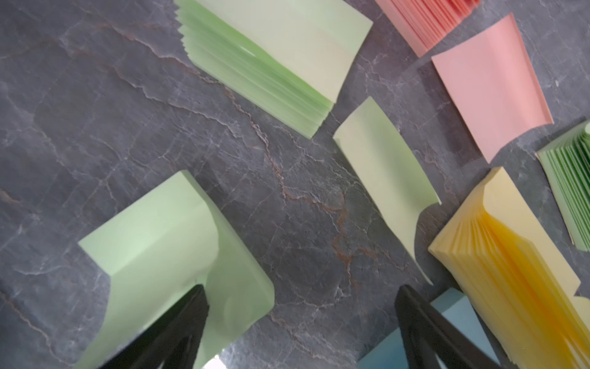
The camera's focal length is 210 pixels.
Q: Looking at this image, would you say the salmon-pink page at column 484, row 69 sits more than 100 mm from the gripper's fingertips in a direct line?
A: Yes
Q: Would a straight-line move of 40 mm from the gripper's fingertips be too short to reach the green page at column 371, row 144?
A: Yes
